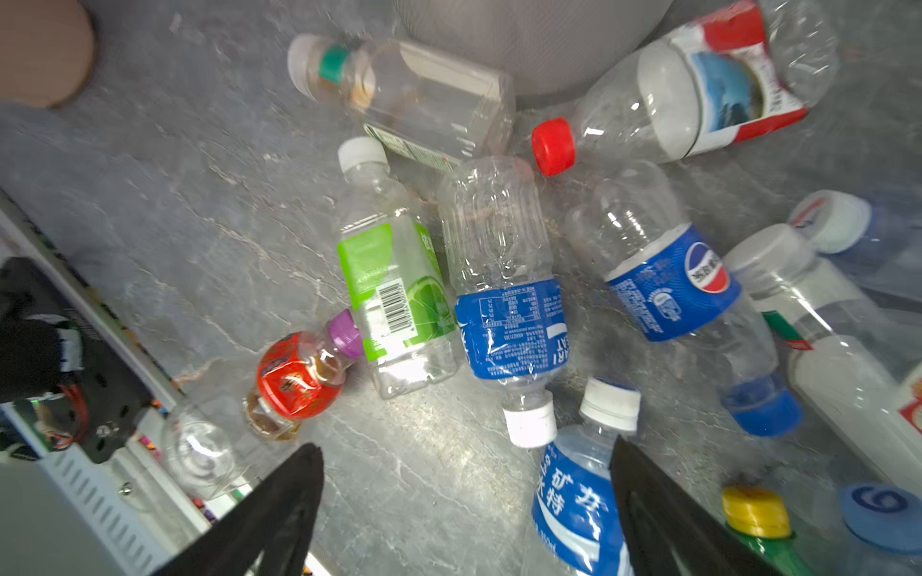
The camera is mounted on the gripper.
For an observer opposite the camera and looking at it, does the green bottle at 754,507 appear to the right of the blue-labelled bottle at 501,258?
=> no
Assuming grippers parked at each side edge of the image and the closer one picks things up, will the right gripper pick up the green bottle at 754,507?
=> yes
